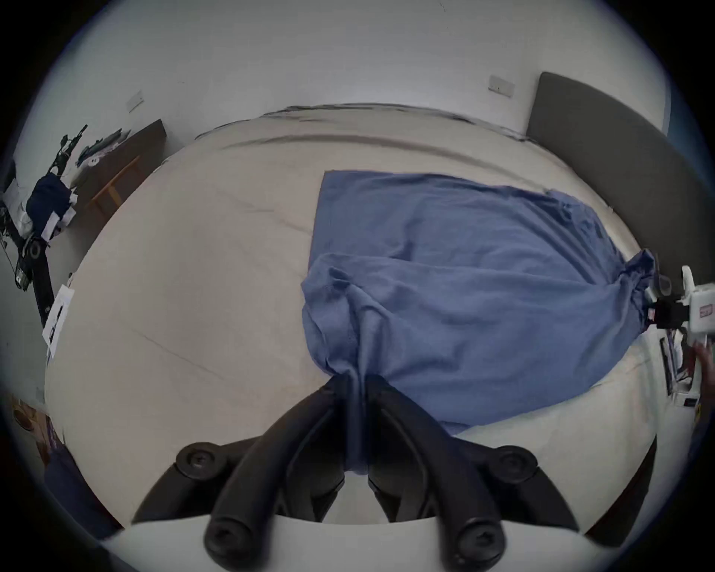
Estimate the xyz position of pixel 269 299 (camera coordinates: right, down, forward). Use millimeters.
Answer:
(-83, 12, 188)

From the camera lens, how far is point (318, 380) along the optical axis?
14.9cm

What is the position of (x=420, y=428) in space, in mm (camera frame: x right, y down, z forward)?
(22, 50, 62)

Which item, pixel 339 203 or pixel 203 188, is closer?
pixel 339 203

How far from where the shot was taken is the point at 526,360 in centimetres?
14.1

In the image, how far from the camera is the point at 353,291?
0.175m

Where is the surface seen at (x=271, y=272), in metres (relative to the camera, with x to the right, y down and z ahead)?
(-0.089, -0.015, 0.207)

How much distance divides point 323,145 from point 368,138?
111 millimetres

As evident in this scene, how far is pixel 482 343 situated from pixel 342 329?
0.117m

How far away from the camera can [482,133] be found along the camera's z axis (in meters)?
0.587

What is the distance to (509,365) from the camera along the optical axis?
0.141 meters

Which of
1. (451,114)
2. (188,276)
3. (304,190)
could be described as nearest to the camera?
(188,276)

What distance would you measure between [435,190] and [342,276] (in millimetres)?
214

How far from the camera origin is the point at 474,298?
17.7cm

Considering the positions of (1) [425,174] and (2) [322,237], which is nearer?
(2) [322,237]

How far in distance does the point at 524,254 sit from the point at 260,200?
37.8 cm

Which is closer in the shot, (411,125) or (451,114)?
(411,125)

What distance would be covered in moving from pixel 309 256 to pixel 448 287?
0.468ft

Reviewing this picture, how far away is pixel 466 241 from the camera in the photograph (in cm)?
22.9

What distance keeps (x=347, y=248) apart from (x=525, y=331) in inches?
7.82

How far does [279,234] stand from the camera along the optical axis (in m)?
0.238

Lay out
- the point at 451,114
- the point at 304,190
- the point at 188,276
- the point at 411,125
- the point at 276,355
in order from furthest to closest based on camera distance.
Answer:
the point at 451,114
the point at 411,125
the point at 304,190
the point at 188,276
the point at 276,355

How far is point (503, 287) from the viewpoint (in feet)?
0.614
